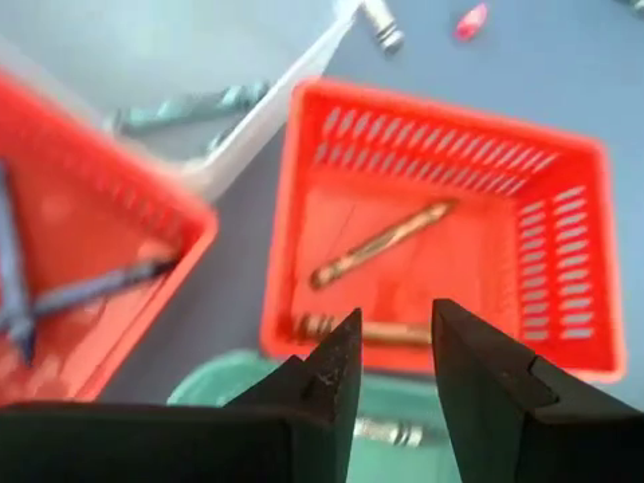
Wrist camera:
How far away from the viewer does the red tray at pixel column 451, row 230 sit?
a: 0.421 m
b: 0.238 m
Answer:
b: 0.238 m
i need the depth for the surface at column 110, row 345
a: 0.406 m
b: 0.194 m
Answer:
b: 0.194 m
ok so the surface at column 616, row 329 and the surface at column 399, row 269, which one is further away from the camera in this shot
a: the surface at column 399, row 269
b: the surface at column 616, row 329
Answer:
a: the surface at column 399, row 269
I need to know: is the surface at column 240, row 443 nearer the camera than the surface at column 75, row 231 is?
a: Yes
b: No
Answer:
a: Yes
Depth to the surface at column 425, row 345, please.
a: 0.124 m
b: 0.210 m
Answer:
b: 0.210 m
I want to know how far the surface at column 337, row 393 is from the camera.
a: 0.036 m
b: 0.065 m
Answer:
b: 0.065 m
